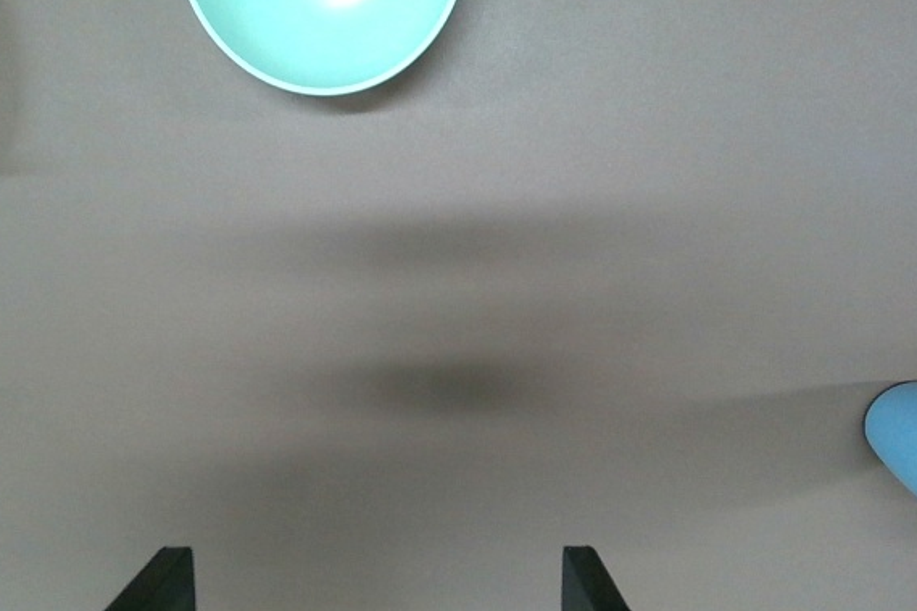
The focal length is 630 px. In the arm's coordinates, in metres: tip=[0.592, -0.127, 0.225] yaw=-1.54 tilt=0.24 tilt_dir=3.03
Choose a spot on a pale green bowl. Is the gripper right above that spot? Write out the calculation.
Pale green bowl: pixel (323, 12)
Spot straight below the gripper: (414, 306)
Gap right in the image ≈ -0.044 m
Gap up in the image ≈ 0.164 m
Image right, in the arm's axes = (cos(yaw), sin(yaw)) = (cos(-1.54), sin(-1.54)) = (0.031, -1.000)
Image up, in the arm's axes = (-sin(yaw), cos(yaw)) = (1.000, 0.031)
Move = gap right * image right + gap up * image up = -0.044 * (0.031, -1.000) + 0.164 * (1.000, 0.031) = (0.163, 0.049) m
New position = tip + move = (0.592, -0.127) + (0.163, 0.049) = (0.755, -0.078) m
Length of the move = sqrt(0.163^2 + 0.049^2) = 0.170 m
Lined up (within 0.02 m)? 0.170 >= 0.02, so no
